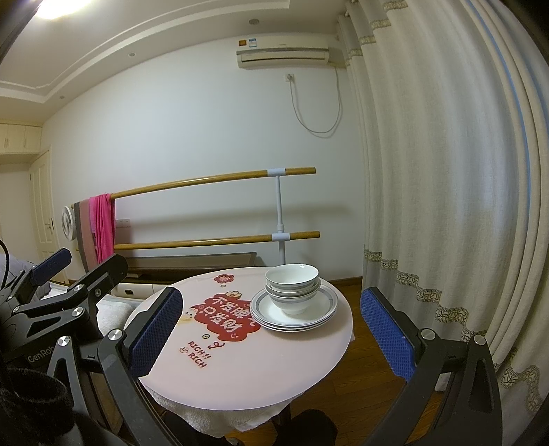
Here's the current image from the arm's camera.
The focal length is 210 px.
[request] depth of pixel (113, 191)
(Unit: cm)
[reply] 163.1 cm
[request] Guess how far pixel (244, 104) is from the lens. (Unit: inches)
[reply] 59.8 in
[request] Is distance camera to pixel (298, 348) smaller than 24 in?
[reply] Yes
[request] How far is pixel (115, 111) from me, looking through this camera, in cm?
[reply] 148.9 cm
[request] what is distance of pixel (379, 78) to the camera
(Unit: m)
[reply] 0.983 m
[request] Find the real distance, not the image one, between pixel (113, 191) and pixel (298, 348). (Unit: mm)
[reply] 2127 mm
